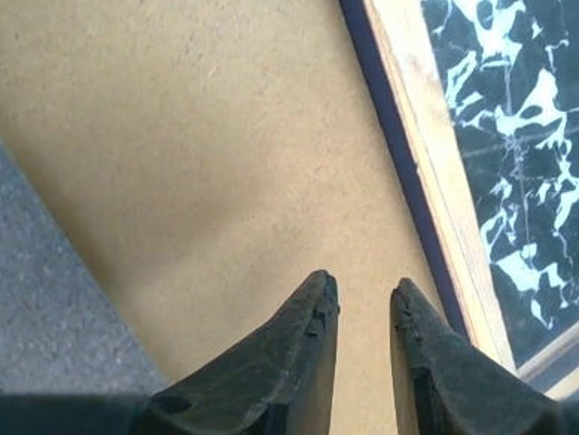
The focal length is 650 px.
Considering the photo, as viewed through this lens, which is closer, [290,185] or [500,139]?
[290,185]

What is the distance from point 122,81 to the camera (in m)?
0.153

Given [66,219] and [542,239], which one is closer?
[66,219]

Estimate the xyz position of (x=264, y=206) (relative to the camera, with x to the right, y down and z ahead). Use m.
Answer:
(-0.006, -0.003, 0.183)

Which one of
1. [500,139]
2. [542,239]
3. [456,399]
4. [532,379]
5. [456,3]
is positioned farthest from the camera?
[532,379]

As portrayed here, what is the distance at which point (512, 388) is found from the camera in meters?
0.080

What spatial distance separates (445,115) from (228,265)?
76 mm

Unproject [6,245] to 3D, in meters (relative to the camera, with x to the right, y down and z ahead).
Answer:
(-0.065, 0.006, 0.158)

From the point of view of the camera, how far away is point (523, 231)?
0.239 meters

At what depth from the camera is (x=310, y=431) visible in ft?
0.321

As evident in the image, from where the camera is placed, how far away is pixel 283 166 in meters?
0.180

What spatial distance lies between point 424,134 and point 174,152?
0.232 feet

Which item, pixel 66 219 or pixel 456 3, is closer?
pixel 66 219

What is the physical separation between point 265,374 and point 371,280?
127 mm

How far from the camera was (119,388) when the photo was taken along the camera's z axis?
0.615 ft

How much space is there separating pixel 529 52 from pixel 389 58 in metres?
0.064

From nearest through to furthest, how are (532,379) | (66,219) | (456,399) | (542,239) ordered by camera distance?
(456,399) → (66,219) → (542,239) → (532,379)

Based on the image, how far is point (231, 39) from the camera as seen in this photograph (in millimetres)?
159

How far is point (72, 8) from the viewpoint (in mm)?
142

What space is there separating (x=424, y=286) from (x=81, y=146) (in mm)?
124

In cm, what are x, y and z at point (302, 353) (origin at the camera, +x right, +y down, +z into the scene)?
(0.2, 2.0, 9.7)

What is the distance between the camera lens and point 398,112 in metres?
0.177

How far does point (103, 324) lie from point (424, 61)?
0.111 metres
